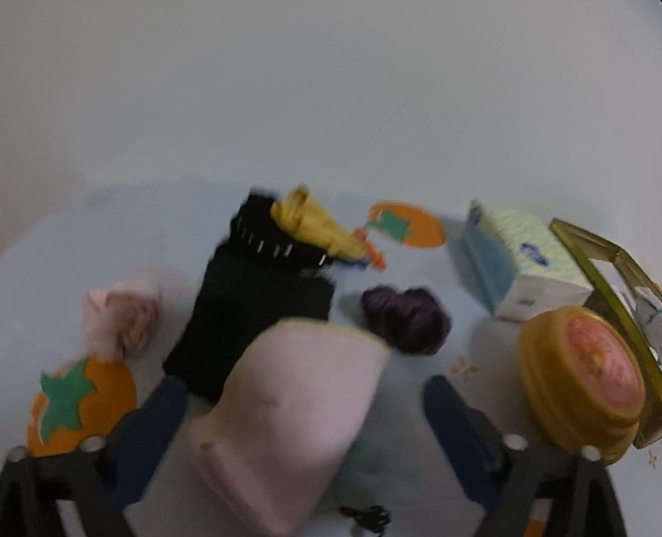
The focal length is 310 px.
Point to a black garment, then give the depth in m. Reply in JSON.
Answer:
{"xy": [258, 312], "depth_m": 0.149}

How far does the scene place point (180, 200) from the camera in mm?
285

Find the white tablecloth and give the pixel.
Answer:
[36, 282]

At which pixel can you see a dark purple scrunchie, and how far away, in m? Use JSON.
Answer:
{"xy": [406, 312], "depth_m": 0.149}

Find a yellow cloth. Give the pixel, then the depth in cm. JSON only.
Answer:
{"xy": [318, 227], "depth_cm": 18.5}

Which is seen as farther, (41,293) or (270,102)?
(270,102)

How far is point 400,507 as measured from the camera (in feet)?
0.33

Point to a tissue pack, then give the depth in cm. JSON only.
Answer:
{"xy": [522, 262], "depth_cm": 18.7}

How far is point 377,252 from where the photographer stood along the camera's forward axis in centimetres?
23.5

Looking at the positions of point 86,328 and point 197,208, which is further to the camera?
point 197,208

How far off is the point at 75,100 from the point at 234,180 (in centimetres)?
28.1

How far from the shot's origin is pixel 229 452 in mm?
84

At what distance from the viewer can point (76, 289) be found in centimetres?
16.7

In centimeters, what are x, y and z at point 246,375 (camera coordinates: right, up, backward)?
(-3.0, -3.9, -10.4)

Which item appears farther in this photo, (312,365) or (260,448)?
(312,365)

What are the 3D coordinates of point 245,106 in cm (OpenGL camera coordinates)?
(-9.1, 18.1, -29.8)

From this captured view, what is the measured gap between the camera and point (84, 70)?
240 mm

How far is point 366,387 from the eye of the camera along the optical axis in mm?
113

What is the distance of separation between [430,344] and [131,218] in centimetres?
27.6

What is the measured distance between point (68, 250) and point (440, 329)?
296 millimetres

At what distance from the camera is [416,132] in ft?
1.00

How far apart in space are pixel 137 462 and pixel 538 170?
1.425 feet

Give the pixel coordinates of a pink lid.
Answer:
[582, 377]
